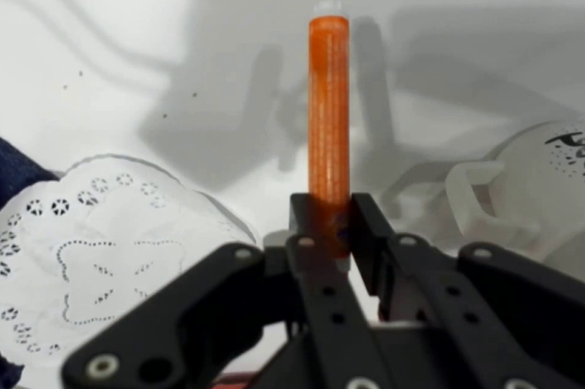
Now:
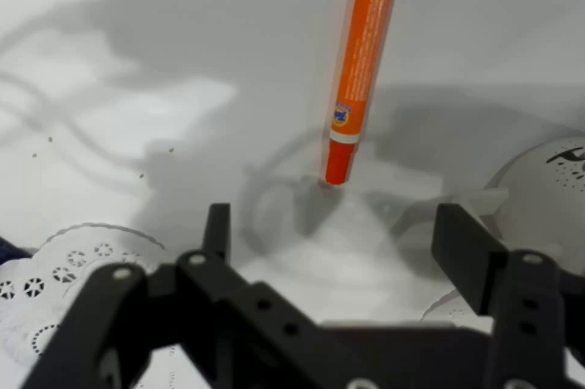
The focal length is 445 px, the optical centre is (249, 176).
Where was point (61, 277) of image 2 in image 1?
[85, 200]
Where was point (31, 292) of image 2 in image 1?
[57, 211]
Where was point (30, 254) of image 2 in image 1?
[57, 178]
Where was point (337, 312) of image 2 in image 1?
hidden
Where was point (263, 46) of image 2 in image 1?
[294, 4]
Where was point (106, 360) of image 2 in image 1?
on the gripper
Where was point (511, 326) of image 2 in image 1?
on the gripper
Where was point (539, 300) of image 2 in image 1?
on the gripper
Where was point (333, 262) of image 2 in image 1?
hidden
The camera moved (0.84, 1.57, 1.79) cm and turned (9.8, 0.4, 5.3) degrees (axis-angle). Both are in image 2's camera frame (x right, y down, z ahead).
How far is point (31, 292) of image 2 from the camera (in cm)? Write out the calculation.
Match in image 1: (57, 211)
Lens distortion: small
Without the rotation = (57, 211) rotated by (-9.8, -0.4, -5.3) degrees = (55, 308)
Shift in x = 55 - 31 = 24 px
Pixels from centre = 55 - 249 = -194 px
Depth = (focal length × move right - pixels from centre × move ahead) / shift = (445 × 0.84 - (-194) × 1.79) / 24 = (373.8 - (-347.26)) / 24 = 721.06 / 24 = 30.0 cm
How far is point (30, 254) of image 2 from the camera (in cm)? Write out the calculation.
Match in image 1: (57, 178)
Lens distortion: small
Without the rotation = (57, 178) rotated by (-9.8, -0.4, -5.3) degrees = (54, 273)
Shift in x = 54 - 30 = 24 px
Pixels from centre = 54 - 249 = -195 px
Depth = (focal length × move right - pixels from centre × move ahead) / shift = (445 × 0.84 - (-195) × 1.79) / 24 = (373.8 - (-349.05)) / 24 = 722.85 / 24 = 30.1 cm
